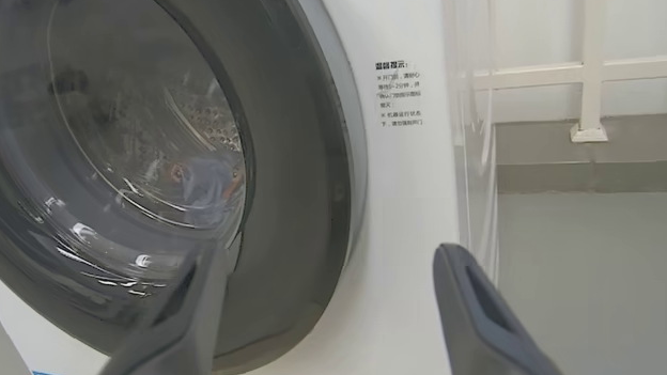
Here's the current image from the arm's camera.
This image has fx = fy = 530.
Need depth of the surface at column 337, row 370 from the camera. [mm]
490 millimetres
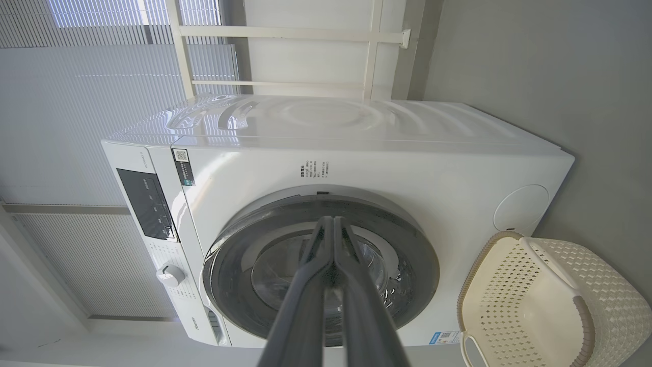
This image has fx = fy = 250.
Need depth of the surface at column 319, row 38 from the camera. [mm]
988 millimetres
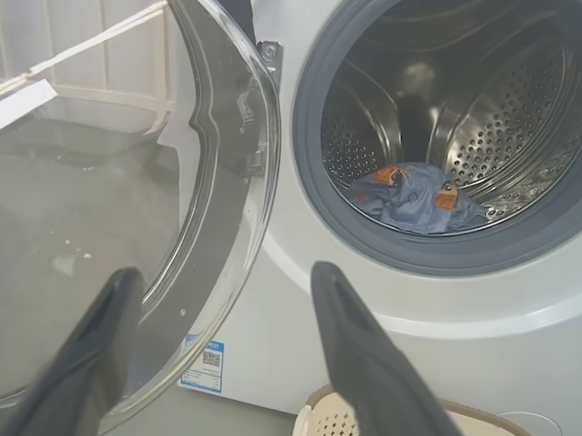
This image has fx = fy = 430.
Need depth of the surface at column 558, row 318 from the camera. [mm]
489 millimetres
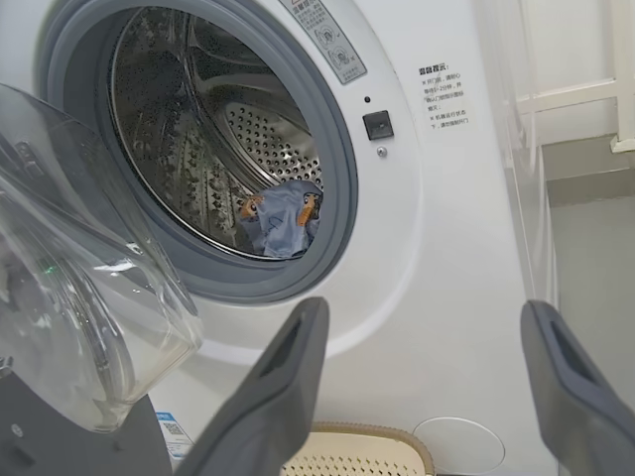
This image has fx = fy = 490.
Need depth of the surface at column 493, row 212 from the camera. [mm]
369 millimetres
